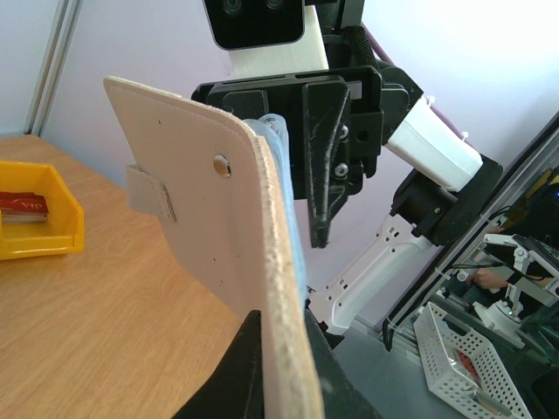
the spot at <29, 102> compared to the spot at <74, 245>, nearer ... the spot at <74, 245>
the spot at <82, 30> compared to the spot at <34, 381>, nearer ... the spot at <34, 381>
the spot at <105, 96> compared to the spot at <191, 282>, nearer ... the spot at <191, 282>
